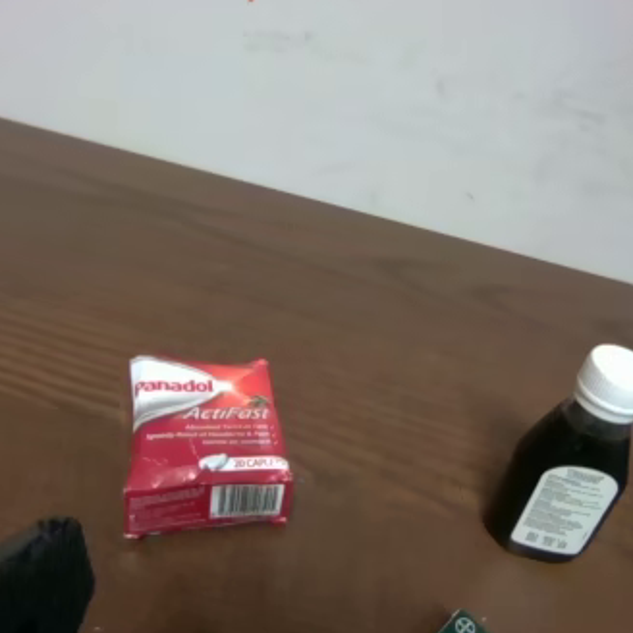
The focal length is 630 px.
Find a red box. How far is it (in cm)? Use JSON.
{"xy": [209, 479], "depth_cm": 26.5}
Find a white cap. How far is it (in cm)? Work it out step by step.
Location: (618, 379)
Edges: (599, 417), (632, 352)
Apparent span = √((632 − 599)² + (417 − 352)²) = 73 px
True span ≈ 3.2 cm
Distance from the camera = focal length × true span / apparent span = 630 × 3.2 / 73 = 27.6 cm
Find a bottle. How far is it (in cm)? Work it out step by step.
Location: (566, 477)
Edges: (534, 427), (625, 485)
Apparent span = √((625 − 534)² + (485 − 427)²) = 108 px
True span ≈ 4.7 cm
Distance from the camera = focal length × true span / apparent span = 630 × 4.7 / 108 = 27.4 cm
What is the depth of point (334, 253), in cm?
53.4
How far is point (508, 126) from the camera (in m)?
0.554
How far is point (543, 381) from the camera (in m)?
0.440
